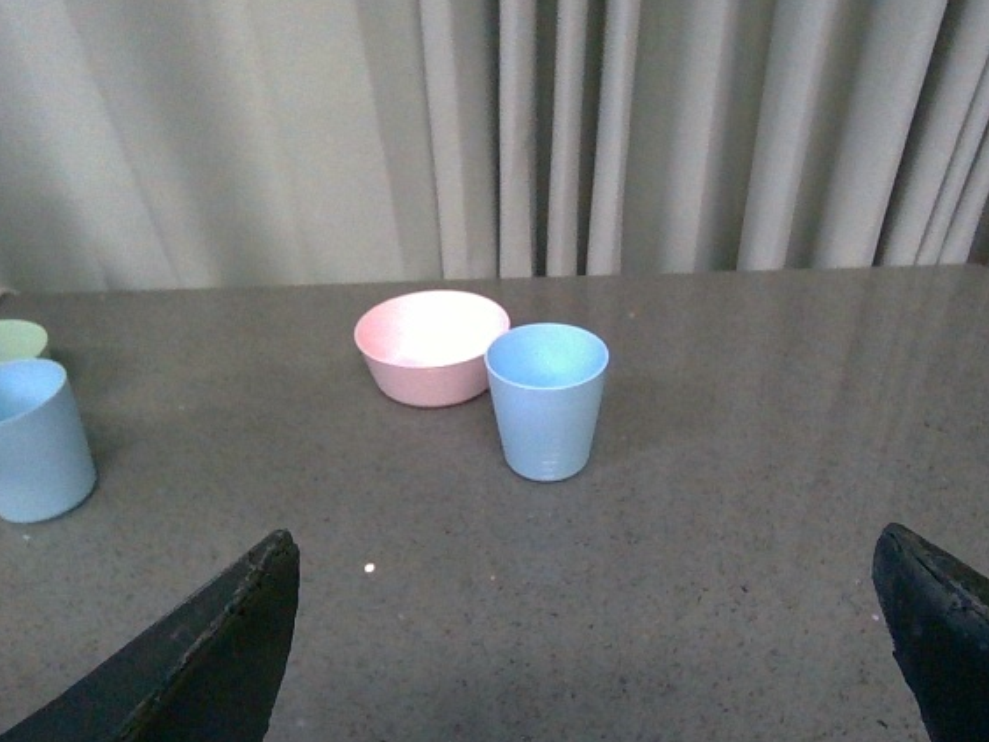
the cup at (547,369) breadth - 2.6 in
